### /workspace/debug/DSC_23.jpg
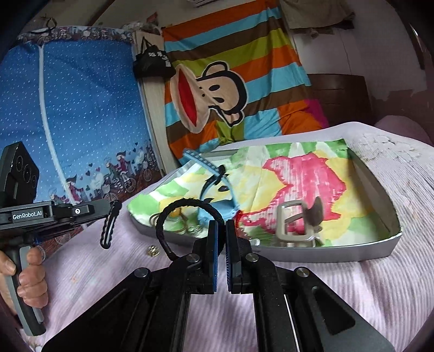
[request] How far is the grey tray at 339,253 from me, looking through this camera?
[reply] 0.105 m
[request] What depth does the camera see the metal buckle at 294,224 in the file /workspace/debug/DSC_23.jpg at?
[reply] 0.176 m
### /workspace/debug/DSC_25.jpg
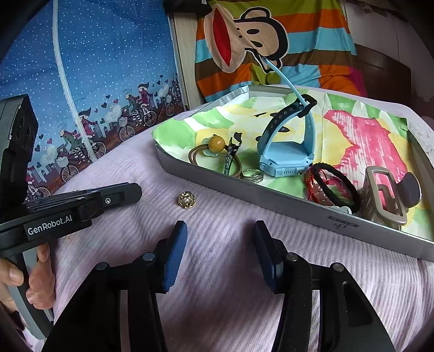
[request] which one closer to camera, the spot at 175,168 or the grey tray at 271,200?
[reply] the grey tray at 271,200
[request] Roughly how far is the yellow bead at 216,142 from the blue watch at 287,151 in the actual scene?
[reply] 0.072 m
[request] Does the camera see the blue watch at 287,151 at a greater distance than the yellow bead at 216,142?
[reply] no
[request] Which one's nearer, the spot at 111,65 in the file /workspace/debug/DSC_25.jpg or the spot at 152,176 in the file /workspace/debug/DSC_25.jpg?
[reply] the spot at 152,176 in the file /workspace/debug/DSC_25.jpg
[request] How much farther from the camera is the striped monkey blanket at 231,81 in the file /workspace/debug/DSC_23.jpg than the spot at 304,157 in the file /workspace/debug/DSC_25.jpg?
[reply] 1.128 m
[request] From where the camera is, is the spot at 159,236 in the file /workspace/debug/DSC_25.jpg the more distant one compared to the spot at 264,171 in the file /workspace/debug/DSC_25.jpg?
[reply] no
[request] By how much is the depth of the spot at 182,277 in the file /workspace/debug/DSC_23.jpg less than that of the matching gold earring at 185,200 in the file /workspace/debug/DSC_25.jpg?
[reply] 0.070 m
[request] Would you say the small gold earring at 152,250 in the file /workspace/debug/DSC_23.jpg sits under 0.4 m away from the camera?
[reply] yes
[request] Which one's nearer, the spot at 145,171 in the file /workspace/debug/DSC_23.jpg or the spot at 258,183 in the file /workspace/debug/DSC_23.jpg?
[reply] the spot at 258,183 in the file /workspace/debug/DSC_23.jpg
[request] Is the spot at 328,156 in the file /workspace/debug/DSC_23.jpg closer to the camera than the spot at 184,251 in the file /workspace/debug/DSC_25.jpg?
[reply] no
